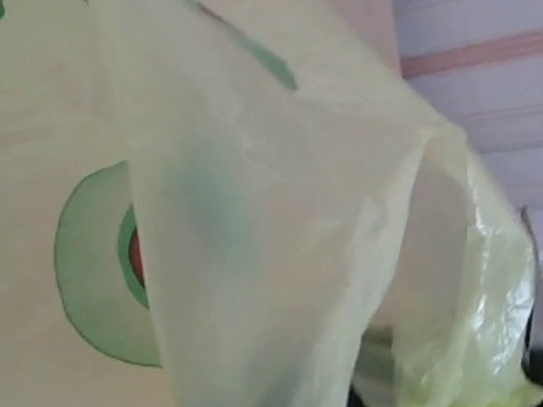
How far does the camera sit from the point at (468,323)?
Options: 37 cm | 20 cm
20 cm
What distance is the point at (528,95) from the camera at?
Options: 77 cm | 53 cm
77 cm
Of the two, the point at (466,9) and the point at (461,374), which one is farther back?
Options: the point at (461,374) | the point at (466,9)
the point at (466,9)
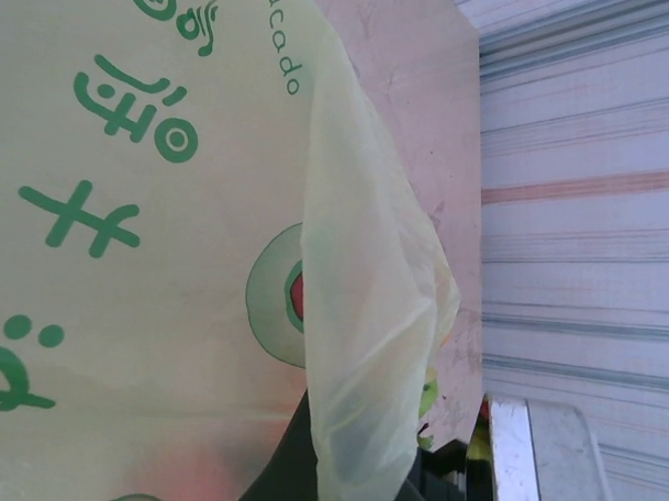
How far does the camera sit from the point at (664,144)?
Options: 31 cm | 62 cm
62 cm
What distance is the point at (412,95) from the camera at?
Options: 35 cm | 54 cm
54 cm
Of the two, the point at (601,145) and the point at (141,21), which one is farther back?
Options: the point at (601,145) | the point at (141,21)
the point at (601,145)
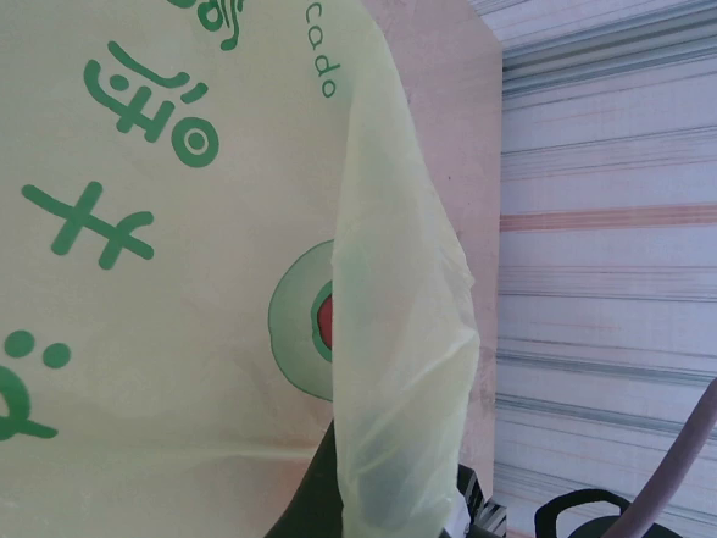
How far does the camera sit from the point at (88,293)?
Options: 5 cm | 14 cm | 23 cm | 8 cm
23 cm
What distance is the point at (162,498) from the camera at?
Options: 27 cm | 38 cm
27 cm
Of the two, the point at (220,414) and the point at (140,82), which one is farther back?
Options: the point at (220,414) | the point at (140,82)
the point at (220,414)
